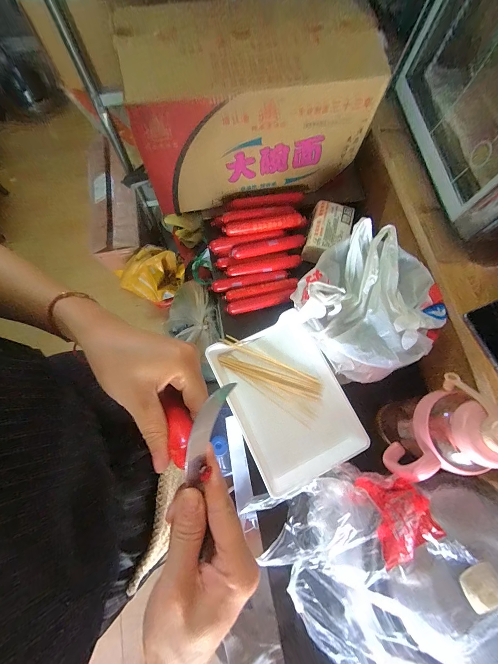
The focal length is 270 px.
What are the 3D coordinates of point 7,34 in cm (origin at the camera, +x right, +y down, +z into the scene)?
(-139.8, -172.1, 156.9)

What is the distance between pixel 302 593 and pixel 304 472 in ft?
0.553

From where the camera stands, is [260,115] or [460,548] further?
[260,115]

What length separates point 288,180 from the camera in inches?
23.72

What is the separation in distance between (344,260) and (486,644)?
0.559 metres

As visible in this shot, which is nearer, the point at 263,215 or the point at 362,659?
the point at 362,659

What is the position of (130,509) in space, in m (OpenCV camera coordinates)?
(-0.135, 0.203, 0.310)

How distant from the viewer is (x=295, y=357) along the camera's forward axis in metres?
0.555

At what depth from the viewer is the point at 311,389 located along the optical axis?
54.9 centimetres

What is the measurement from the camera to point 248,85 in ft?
1.364

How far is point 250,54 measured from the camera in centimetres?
42.1

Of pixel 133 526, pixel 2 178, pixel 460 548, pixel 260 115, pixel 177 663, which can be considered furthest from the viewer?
pixel 2 178

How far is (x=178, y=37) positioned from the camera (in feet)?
1.458

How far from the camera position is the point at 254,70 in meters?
0.421

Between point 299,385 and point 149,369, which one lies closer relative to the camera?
point 149,369

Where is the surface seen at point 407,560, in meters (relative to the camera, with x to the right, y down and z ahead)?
(0.203, 0.292, 0.347)

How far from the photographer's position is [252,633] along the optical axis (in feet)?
2.210

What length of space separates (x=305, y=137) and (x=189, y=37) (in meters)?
0.242

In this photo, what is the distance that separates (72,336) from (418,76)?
69.6 cm

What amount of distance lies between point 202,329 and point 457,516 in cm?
62.3

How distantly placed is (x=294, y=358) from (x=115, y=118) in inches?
32.67

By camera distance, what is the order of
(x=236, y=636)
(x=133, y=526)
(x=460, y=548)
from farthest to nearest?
(x=236, y=636) > (x=460, y=548) > (x=133, y=526)

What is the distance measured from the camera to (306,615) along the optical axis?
1.429ft
